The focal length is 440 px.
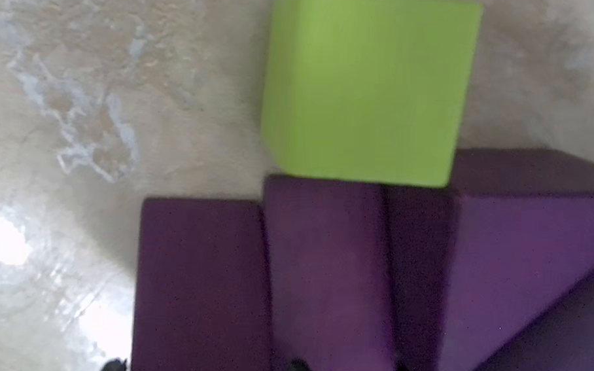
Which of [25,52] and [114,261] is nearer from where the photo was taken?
[25,52]

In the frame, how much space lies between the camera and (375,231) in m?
0.106

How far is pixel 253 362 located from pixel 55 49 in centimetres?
7.6

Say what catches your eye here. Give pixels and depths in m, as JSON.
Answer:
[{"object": "green cube", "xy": [367, 87], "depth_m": 0.076}, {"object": "purple bar", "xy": [201, 293], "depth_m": 0.095}]

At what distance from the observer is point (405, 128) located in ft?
0.263

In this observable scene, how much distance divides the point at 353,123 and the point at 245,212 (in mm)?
38

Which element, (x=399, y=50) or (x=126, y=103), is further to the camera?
(x=126, y=103)

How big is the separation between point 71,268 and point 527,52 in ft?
0.396

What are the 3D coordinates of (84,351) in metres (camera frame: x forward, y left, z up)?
(0.113, 0.057, -0.041)

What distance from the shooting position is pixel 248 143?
0.345ft

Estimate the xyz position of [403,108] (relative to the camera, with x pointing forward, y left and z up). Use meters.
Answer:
(0.079, -0.017, 0.013)

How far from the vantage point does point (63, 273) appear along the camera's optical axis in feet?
0.345

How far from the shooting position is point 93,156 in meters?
0.098

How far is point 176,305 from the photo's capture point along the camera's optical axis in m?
0.093

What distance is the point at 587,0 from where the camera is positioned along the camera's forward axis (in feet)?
0.370

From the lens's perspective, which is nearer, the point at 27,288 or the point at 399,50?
the point at 399,50

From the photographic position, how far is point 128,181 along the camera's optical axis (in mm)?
102

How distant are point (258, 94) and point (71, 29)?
0.147 ft
